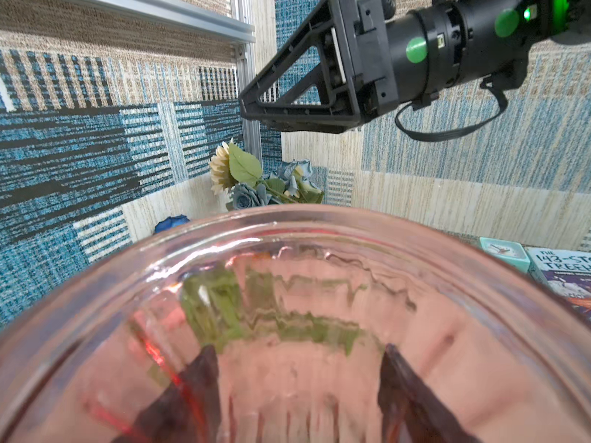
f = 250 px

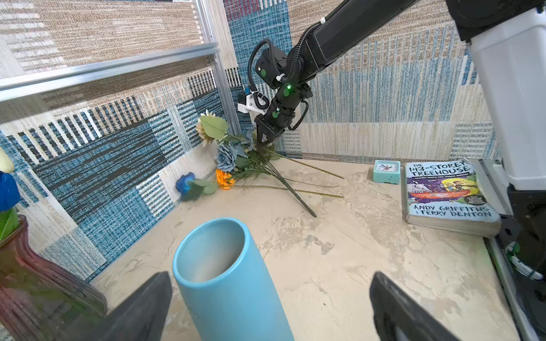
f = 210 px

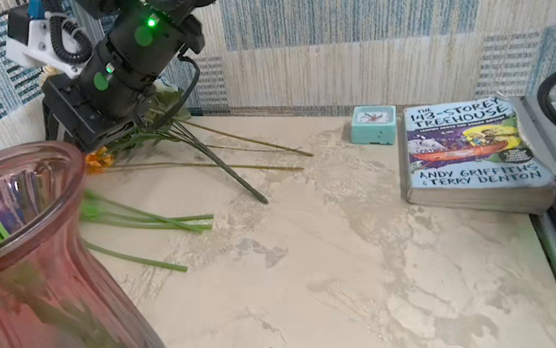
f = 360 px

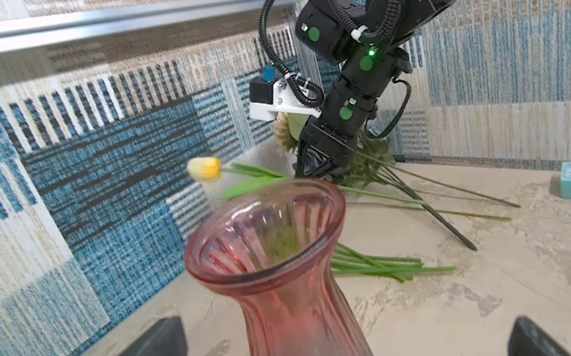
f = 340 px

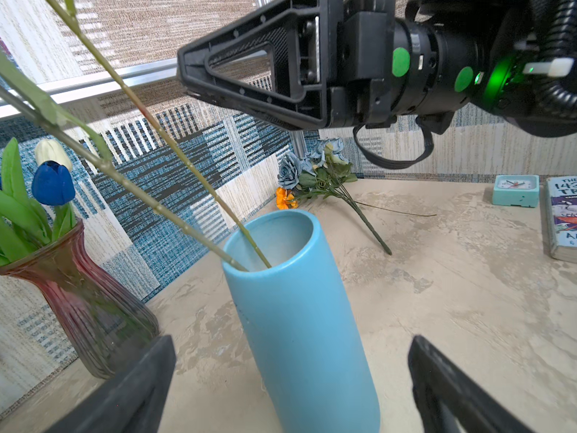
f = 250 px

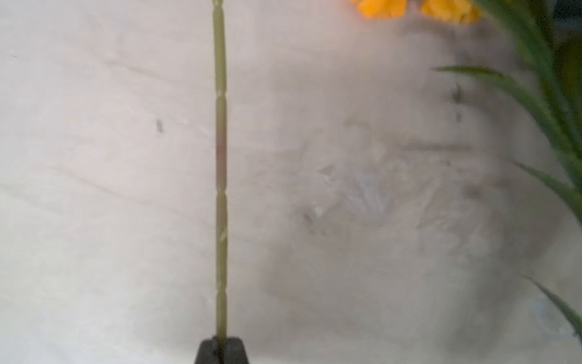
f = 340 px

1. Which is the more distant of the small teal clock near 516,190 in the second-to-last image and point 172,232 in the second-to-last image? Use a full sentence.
Depth comparison of the small teal clock near 516,190 in the second-to-last image and point 172,232 in the second-to-last image: the farther is point 172,232 in the second-to-last image.
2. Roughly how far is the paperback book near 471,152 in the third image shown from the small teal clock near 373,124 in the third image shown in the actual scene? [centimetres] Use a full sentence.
The distance of the paperback book near 471,152 in the third image shown from the small teal clock near 373,124 in the third image shown is about 13.0 cm.
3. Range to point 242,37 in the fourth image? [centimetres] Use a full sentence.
Seen from the camera, point 242,37 in the fourth image lies at a depth of 71.1 cm.
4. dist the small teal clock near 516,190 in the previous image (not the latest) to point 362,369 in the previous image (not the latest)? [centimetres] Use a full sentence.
distance from the small teal clock near 516,190 in the previous image (not the latest) to point 362,369 in the previous image (not the latest) is roughly 44.2 cm
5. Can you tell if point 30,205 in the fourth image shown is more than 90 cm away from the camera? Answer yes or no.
no
